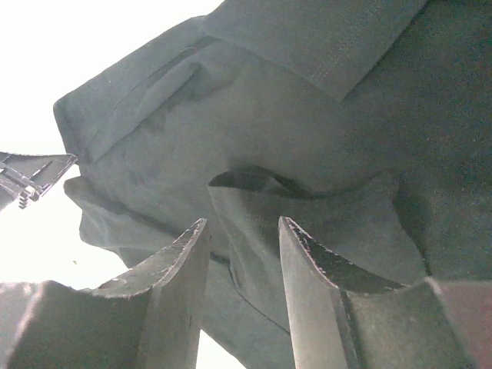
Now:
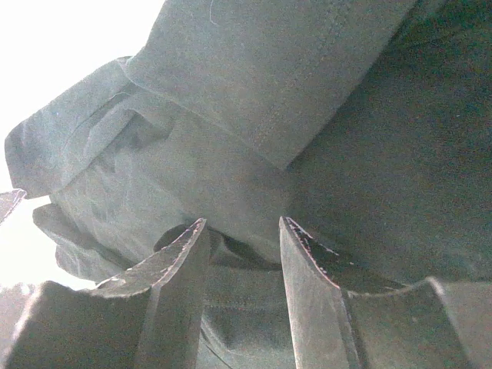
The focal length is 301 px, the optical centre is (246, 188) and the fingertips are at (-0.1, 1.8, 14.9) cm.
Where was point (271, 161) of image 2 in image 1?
[330, 94]
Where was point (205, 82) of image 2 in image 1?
[278, 28]
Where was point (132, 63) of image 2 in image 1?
[210, 17]
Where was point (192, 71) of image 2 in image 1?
[267, 19]
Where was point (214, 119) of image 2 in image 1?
[281, 61]
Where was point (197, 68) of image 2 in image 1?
[272, 16]
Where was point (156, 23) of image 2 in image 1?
out of view
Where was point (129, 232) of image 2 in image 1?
[167, 191]
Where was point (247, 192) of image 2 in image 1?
[303, 127]
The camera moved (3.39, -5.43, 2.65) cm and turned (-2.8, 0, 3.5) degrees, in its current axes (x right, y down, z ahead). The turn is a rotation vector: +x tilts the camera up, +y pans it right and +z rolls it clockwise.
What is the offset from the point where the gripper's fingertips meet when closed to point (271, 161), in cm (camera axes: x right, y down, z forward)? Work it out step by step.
Match in image 1: (330, 94)
Lens distortion: small
With the camera's turn undone = (330, 94) rotated by (2.8, 0, -3.5) degrees = (325, 73)
Disparity in y = 73 - 161 = -88 px
Pixels from centre = 73 - 188 = -115 px
Depth = (focal length * move down - pixels from centre * move ahead) / disparity = (301 * (-5.43) - (-115) * 2.65) / (-88) = (-1634.43 - (-304.75)) / (-88) = -1329.68 / (-88) = 15.1 cm
Right of the camera = (x - centre x) * depth / focal length = (271 - 246) * 15.1 / 301 = 1.3 cm
Down from the camera = (y - centre y) * depth / focal length = (161 - 188) * 15.1 / 301 = -1.4 cm
Offset = (right, down, depth) - fingertips = (1.3, -1.4, 15.1) - (-0.1, 1.8, 14.9) = (1.4, -3.2, 0.2) cm
Is that point where the fingertips would close? no
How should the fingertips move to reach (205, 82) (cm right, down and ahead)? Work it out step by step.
Match in image 1: (278, 28)
Lens distortion: small
With the camera's turn undone = (278, 28) rotated by (2.8, 0, -3.5) degrees = (268, 7)
Disparity in y = 7 - 82 = -75 px
Pixels from centre = 7 - 188 = -181 px
Depth = (focal length * move down - pixels from centre * move ahead) / disparity = (301 * (-5.43) - (-181) * 2.65) / (-75) = (-1634.43 - (-479.65)) / (-75) = -1154.78 / (-75) = 15.4 cm
Right of the camera = (x - centre x) * depth / focal length = (205 - 246) * 15.4 / 301 = -2.1 cm
Down from the camera = (y - centre y) * depth / focal length = (82 - 188) * 15.4 / 301 = -5.4 cm
Offset = (right, down, depth) - fingertips = (-2.1, -5.4, 15.4) - (-0.1, 1.8, 14.9) = (-2.0, -7.2, 0.5) cm
Is that point where the fingertips would close? no
